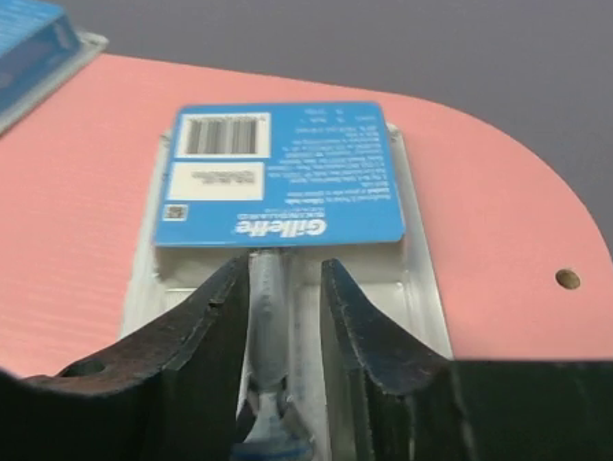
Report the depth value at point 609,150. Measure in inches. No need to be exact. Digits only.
14
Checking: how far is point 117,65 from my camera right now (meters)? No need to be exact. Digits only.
0.26
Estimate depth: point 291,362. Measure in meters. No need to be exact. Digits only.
0.16
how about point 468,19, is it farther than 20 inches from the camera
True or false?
false
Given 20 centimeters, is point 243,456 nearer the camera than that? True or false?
true
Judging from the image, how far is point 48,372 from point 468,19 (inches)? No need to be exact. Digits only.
12
